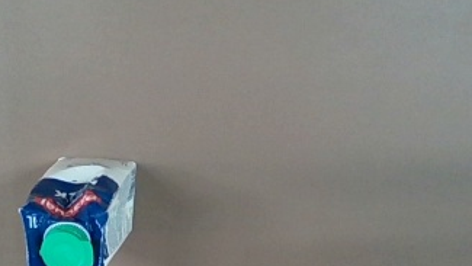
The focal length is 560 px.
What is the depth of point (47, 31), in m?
0.516
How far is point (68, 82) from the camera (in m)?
0.527
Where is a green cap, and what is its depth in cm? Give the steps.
Position in the image: (66, 250)
Edges: (41, 256), (91, 240)
Apparent size = sqrt((91 - 41)**2 + (256 - 240)**2) = 52 px
Actual size ~ 3.5 cm
Distance = focal length * actual size / apparent size = 560 * 3.5 / 52 = 37.7 cm
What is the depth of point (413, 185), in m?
0.550
